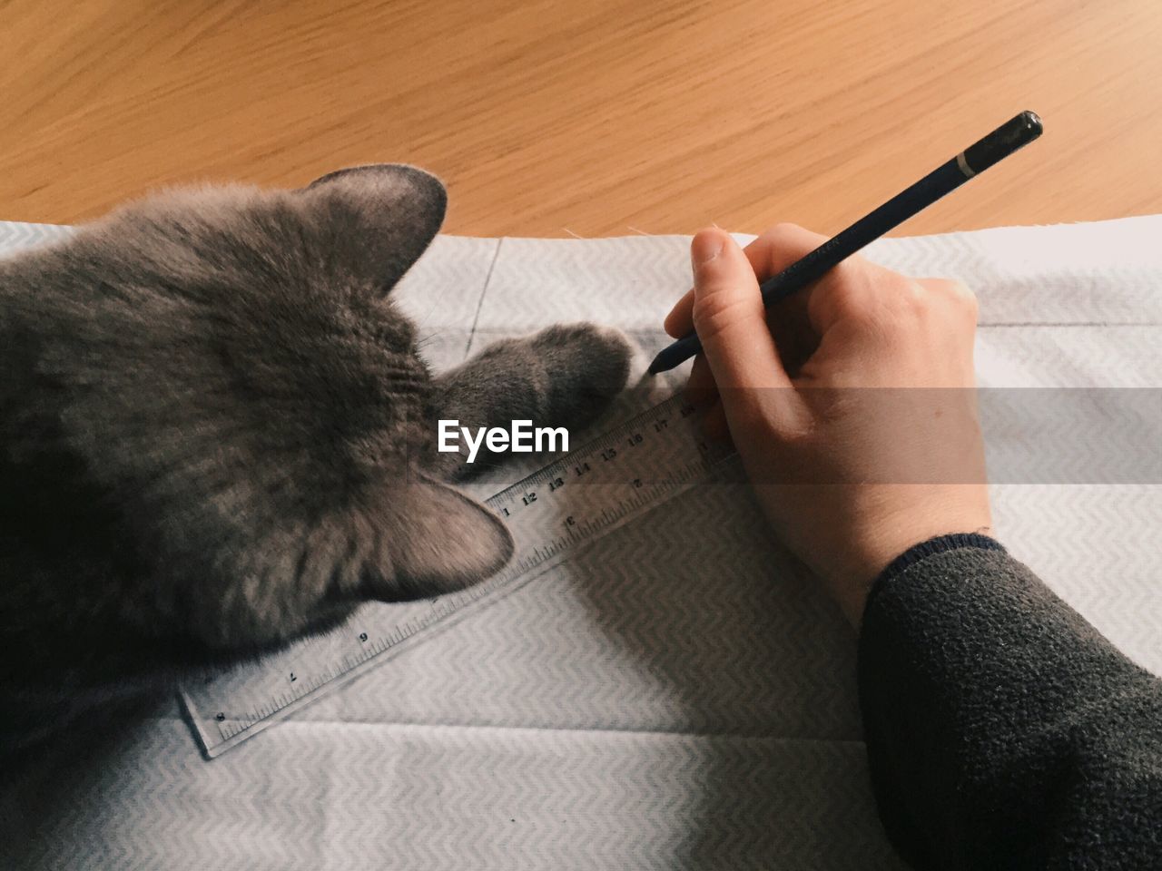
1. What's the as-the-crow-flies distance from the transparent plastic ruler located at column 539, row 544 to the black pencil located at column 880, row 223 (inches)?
Close to 6.1 in.
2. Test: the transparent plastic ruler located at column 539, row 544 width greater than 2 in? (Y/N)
N
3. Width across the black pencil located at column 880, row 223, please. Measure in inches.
About 0.3 in, judging by the image.
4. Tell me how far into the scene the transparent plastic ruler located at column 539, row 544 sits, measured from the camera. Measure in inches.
The transparent plastic ruler located at column 539, row 544 sits about 15.1 in away.
